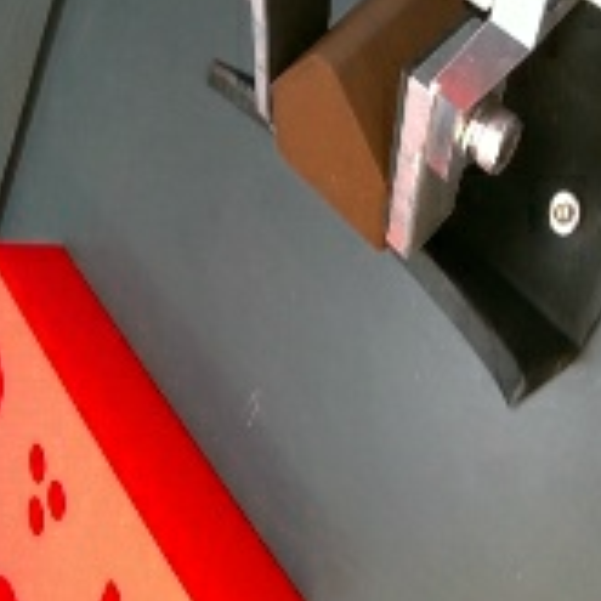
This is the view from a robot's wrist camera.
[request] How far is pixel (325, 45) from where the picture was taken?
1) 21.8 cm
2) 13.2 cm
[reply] 2)
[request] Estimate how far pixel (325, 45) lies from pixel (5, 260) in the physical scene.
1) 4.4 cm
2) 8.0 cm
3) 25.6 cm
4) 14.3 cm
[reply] 3)
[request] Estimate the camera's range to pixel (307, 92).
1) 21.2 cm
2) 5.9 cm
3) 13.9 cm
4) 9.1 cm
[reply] 3)
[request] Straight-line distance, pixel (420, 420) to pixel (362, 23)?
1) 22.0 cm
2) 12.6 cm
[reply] 2)
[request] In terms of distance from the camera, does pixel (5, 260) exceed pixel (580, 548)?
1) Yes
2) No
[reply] 1)
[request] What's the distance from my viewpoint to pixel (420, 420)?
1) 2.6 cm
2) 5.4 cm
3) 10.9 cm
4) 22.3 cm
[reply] 4)
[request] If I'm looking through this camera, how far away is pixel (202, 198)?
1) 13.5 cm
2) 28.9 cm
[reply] 2)
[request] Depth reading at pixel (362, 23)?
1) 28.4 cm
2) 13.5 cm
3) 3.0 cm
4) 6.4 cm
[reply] 2)
